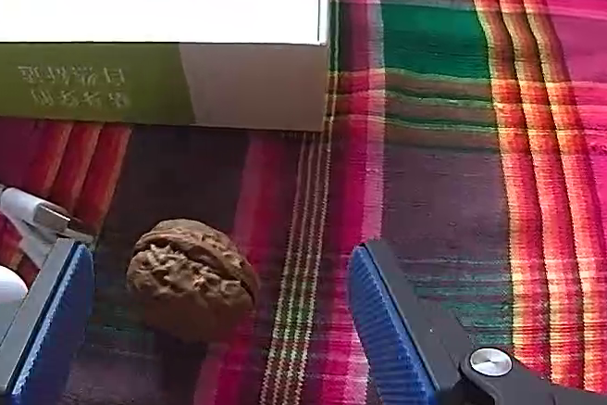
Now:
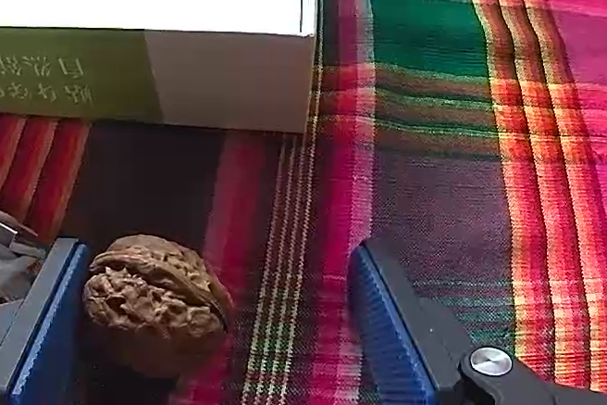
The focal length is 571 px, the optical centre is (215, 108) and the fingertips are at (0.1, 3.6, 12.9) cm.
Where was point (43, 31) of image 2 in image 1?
[82, 45]
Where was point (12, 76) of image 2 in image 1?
[61, 85]
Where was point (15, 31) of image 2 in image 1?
[57, 46]
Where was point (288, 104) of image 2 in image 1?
[306, 106]
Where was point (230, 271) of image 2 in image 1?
[257, 251]
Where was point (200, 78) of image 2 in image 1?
[228, 84]
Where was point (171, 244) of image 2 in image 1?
[206, 227]
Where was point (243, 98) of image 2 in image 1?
[266, 102]
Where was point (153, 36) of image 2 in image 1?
[186, 48]
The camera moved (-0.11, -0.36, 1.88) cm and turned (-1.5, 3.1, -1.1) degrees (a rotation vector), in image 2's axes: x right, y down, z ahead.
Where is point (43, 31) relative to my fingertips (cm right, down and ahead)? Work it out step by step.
Match in image 1: (82, 45)
Lens distortion: too large to triangulate
Depth by eye ~ 12.8 cm
Right of the camera ~ -4.0 cm
Down from the camera ~ -1.8 cm
From the fingertips = (right, down, depth) - fingertips = (-4.0, -1.8, 12.8) - (0.1, 3.6, 12.9) = (-4.1, -5.4, -0.1) cm
Between the fingers? no
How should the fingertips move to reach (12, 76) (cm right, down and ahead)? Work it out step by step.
Match in image 1: (61, 85)
Lens distortion: too large to triangulate
Depth by eye ~ 14.4 cm
Right of the camera ~ -5.4 cm
Down from the camera ~ -0.8 cm
From the fingertips = (right, down, depth) - fingertips = (-5.4, -0.8, 14.4) - (0.1, 3.6, 12.9) = (-5.5, -4.4, 1.5) cm
Between the fingers? no
